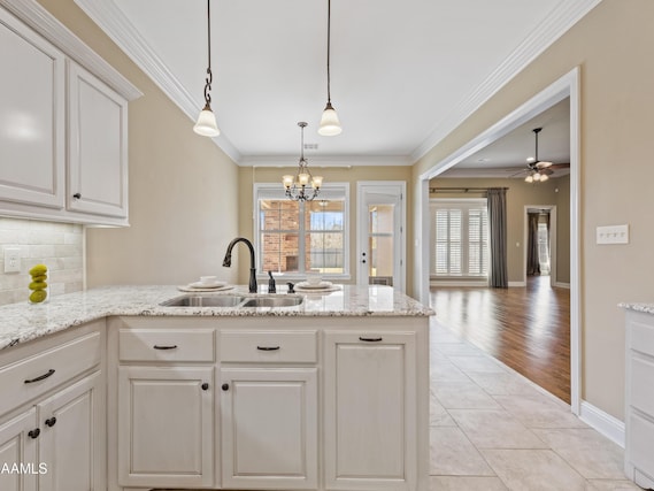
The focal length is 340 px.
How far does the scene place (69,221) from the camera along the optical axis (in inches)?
64.5

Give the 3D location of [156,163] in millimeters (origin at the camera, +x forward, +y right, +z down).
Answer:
(2935, -1498, -718)

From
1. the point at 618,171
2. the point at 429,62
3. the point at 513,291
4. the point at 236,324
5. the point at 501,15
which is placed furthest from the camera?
the point at 513,291

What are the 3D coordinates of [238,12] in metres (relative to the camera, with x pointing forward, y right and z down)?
(2.35, -0.62, -1.62)

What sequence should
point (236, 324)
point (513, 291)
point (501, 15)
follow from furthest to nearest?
point (513, 291)
point (501, 15)
point (236, 324)

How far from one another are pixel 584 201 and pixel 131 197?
320cm

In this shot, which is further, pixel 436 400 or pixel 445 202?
pixel 445 202

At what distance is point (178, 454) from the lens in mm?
1556

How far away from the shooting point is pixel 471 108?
392 cm

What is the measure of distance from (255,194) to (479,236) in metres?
6.39

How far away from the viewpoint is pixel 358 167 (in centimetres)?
634

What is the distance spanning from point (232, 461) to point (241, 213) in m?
5.06

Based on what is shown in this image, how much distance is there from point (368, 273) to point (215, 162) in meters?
3.27

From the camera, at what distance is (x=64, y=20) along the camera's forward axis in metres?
1.87

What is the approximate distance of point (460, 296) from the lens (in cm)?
777

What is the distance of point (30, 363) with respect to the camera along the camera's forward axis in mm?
1128

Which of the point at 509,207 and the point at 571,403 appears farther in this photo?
the point at 509,207

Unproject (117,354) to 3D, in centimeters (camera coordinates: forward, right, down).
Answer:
(155, -98, 51)

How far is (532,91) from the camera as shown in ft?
9.39

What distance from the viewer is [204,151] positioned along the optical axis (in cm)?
422

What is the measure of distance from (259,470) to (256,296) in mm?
881

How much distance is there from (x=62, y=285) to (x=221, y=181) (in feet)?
10.8

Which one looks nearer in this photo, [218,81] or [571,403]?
[571,403]
